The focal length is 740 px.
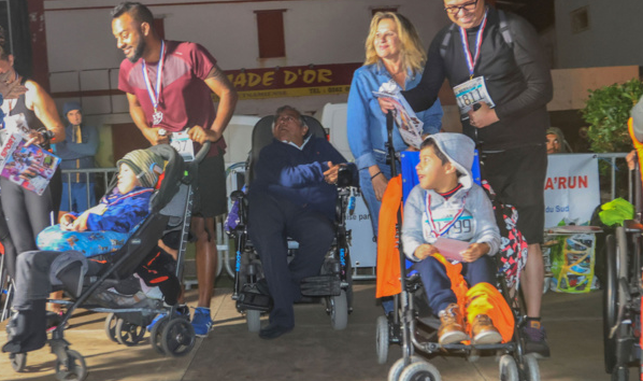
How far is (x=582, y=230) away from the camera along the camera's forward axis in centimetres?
602

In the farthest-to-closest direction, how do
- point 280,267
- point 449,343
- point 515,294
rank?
point 280,267, point 515,294, point 449,343

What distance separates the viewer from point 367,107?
14.9 ft

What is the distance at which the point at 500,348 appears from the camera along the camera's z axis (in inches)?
130

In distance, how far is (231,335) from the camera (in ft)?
15.9

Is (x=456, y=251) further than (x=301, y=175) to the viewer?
No

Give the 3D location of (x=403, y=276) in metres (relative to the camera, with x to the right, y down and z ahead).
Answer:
(0.40, 0.41, 3.61)

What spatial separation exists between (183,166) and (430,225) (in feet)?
5.26

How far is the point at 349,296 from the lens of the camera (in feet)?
16.5

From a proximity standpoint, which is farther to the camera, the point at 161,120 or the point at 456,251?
the point at 161,120

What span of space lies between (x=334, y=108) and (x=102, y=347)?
6.57 metres

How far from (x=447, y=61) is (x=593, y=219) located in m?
2.81

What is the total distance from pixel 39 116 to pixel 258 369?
84.8 inches

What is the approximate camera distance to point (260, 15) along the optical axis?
20.2 meters

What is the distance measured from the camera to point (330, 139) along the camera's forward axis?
10191 millimetres

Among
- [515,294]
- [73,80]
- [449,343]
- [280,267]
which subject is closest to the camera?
[449,343]

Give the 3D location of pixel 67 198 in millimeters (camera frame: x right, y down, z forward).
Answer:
(-2942, 92, 8617)

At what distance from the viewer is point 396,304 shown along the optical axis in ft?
12.5

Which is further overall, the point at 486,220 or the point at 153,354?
the point at 153,354

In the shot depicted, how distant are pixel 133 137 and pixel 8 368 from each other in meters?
16.8

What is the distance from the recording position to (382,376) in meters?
3.81

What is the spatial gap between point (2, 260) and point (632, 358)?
401cm

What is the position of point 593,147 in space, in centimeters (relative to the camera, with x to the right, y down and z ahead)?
(334, -52, 909)
